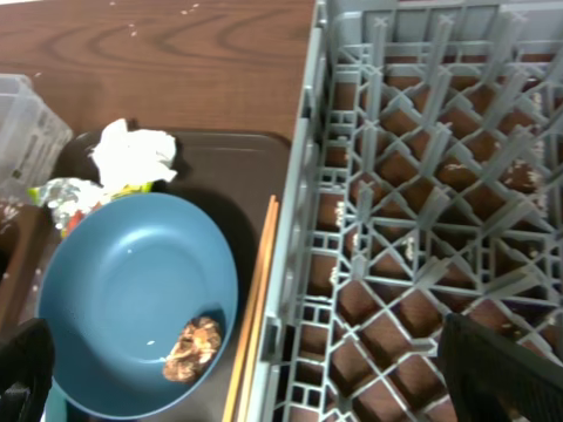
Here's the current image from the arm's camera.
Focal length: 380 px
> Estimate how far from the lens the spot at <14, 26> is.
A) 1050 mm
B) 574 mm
B
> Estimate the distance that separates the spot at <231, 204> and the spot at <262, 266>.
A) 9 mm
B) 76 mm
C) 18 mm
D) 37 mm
B
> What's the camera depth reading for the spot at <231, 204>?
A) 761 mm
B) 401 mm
B
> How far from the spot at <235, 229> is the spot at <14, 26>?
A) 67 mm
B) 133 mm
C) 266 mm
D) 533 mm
D
